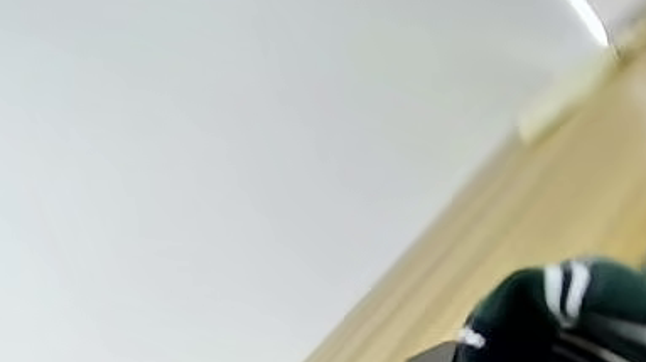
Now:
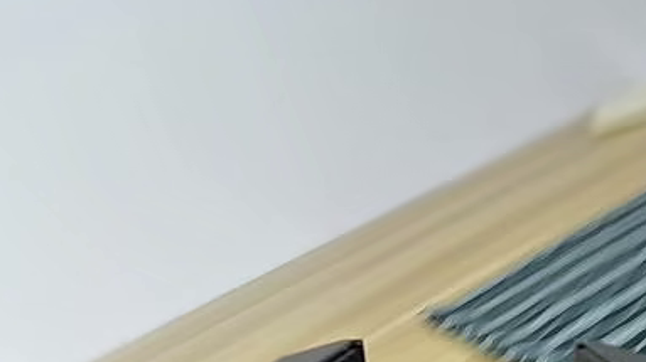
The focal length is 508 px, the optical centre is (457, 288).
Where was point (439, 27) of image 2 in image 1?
[341, 108]
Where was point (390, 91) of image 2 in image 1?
[319, 185]
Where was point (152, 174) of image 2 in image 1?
[129, 354]
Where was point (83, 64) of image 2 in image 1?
[31, 285]
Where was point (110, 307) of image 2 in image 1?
out of view
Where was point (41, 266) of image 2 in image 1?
out of view
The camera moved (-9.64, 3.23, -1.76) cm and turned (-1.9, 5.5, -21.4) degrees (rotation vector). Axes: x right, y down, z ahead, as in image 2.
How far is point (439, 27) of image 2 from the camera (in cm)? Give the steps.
Match in image 1: (341, 108)
Lens distortion: small
Without the rotation = (341, 108) rotated by (1.9, -5.5, 21.4) degrees = (368, 45)
Parallax in x = 368 - 439 = -71 px
Pixels from centre = 368 - 457 = -89 px
Depth = (focal length * move right - pixels from centre * move ahead) / parallax = (508 * (-9.64) - (-89) * (-1.76)) / (-71) = (-4897.12 - 156.64) / (-71) = -5053.76 / (-71) = 71.2 cm
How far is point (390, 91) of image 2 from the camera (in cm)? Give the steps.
Match in image 1: (319, 185)
Lens distortion: small
Without the rotation = (319, 185) rotated by (1.9, -5.5, 21.4) degrees = (317, 110)
Parallax in x = 317 - 390 = -73 px
Pixels from centre = 317 - 457 = -140 px
Depth = (focal length * move right - pixels from centre * move ahead) / parallax = (508 * (-9.64) - (-140) * (-1.76)) / (-73) = (-4897.12 - 246.4) / (-73) = -5143.52 / (-73) = 70.5 cm
